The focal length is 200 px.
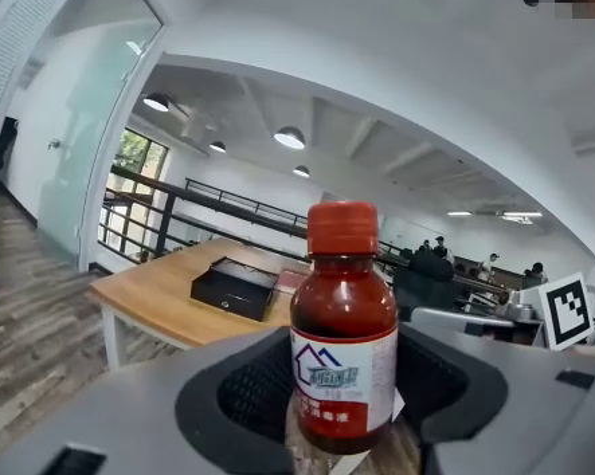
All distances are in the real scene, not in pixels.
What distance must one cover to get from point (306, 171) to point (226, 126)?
3.28 metres

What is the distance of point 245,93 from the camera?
177.34 inches

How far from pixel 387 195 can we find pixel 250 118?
5.72 meters

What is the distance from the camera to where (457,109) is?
4.425 ft

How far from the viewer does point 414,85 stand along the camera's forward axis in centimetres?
136.4

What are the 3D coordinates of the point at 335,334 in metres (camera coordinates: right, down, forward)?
(0.015, 0.041, 0.080)

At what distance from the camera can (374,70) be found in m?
1.39

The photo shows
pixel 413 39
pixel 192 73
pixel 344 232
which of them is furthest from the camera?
pixel 192 73

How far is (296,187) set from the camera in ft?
25.49

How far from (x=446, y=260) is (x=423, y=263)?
0.20m

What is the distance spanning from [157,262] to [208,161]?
25.727 feet

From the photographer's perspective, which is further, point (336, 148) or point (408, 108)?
point (336, 148)

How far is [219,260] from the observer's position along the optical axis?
31.76 inches

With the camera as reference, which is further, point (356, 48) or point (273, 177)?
point (273, 177)

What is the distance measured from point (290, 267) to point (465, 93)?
236.5 cm

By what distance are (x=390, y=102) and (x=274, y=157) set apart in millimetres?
6369

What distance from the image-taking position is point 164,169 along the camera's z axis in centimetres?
626.8

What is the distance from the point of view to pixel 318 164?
23.749 feet

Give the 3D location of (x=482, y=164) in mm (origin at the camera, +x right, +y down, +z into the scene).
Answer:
(1817, -720, 1408)

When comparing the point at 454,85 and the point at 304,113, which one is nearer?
the point at 454,85

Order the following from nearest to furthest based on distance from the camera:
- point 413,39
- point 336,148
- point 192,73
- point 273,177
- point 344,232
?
point 344,232
point 413,39
point 192,73
point 336,148
point 273,177

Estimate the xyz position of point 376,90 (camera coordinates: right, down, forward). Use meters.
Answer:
(0.641, -1.281, 1.396)

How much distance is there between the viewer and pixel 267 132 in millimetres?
6818
